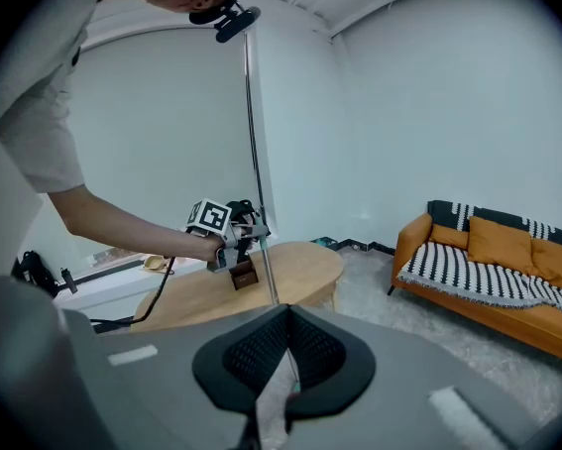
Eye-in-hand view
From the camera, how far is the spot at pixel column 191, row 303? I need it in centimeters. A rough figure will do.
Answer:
roughly 51cm
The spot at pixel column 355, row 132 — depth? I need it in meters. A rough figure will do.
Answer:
roughly 1.39m
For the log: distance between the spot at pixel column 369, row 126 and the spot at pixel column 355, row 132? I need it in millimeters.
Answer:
roughly 175mm
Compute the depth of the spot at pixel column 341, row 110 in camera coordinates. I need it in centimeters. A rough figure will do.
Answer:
roughly 130cm
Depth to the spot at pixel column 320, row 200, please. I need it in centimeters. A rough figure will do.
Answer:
roughly 139cm
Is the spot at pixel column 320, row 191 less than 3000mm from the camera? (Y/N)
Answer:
Y
